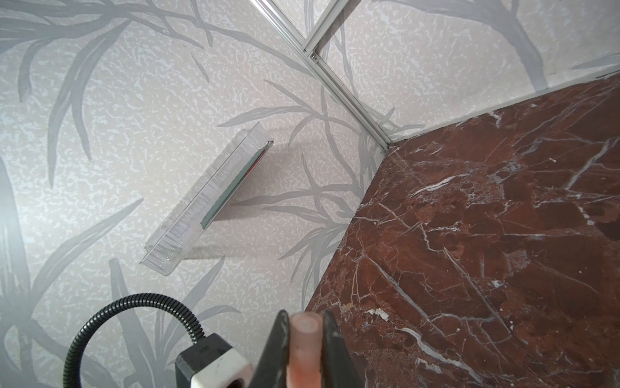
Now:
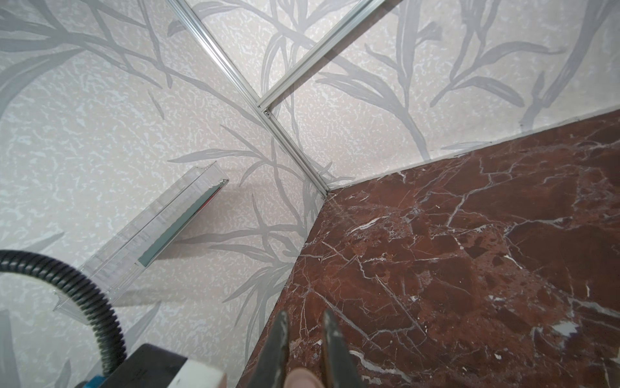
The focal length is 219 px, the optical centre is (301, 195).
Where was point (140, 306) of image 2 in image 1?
[208, 259]
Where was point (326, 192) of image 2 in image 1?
[388, 145]
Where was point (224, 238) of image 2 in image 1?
[276, 200]
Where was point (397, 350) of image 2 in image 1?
[465, 341]
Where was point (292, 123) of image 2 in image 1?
[344, 65]
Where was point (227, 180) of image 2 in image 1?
[272, 142]
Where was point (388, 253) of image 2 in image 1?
[464, 223]
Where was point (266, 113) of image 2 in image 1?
[313, 57]
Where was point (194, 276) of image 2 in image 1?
[251, 235]
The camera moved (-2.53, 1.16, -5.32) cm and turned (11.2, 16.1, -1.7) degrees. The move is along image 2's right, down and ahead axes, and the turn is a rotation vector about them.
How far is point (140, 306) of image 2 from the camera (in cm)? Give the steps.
Same point in image 1: (208, 259)
Lens distortion: small, but non-square pixels can throw off triangulation
Estimated depth ≈ 48.1 cm
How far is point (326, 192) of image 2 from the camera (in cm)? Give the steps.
Same point in image 1: (388, 145)
Lens distortion: small
With the camera's turn undone = (388, 145) rotated by (-11.2, -16.1, 1.7) degrees = (322, 192)
Parallax in x = 322 - 326 = -4 px, too small to triangulate
Estimated depth ≈ 89.2 cm
